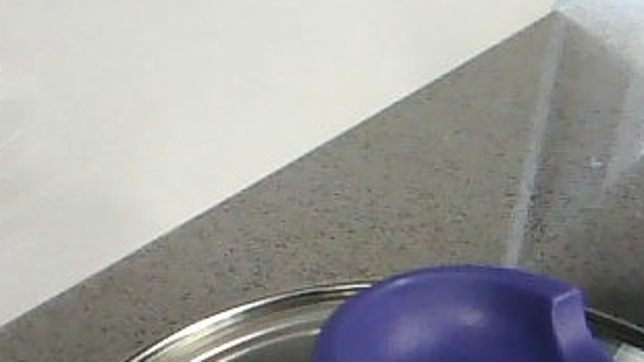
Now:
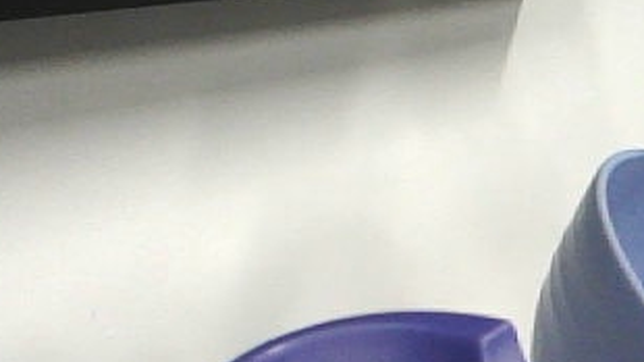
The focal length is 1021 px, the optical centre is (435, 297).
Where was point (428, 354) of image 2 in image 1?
moved
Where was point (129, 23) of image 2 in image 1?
out of view
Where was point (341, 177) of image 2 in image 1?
out of view
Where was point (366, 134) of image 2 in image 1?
out of view
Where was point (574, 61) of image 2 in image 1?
out of view
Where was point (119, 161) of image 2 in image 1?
out of view
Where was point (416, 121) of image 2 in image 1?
out of view
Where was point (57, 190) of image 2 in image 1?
out of view
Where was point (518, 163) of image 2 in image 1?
out of view
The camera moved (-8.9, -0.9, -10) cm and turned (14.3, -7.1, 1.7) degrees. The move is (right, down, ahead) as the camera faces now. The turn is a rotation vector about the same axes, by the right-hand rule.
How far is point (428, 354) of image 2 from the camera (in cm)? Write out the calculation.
Match in image 1: it moved, so can't triangulate
Depth by eye ≈ 14.0 cm
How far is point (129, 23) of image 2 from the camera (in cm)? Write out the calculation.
Match in image 1: out of view, so can't triangulate
Depth by eye ≈ 32.9 cm
